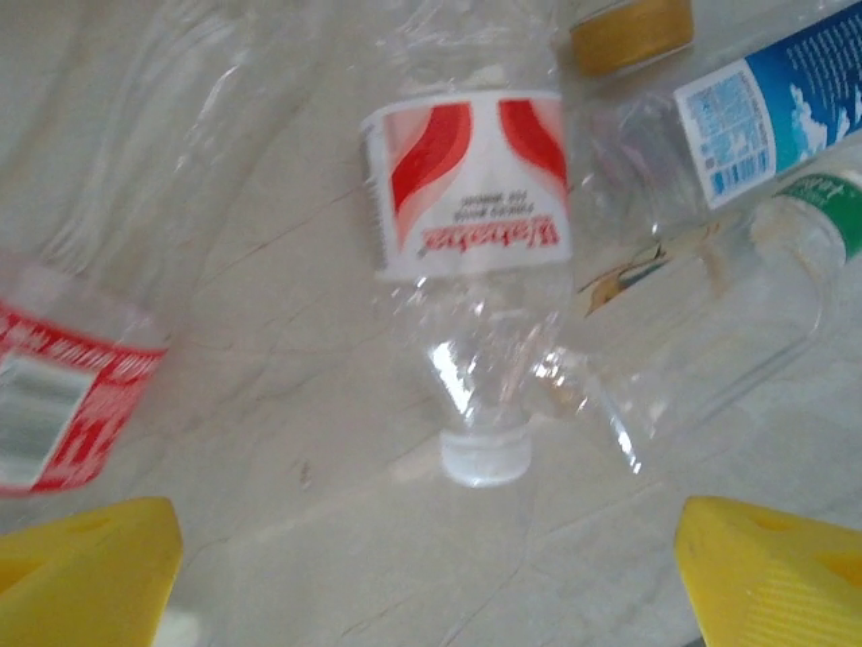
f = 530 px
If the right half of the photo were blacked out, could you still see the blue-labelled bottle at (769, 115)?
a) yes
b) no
b
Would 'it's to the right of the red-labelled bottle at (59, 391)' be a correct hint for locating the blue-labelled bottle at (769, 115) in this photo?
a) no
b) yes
b
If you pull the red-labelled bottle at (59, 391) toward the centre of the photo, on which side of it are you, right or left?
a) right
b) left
a
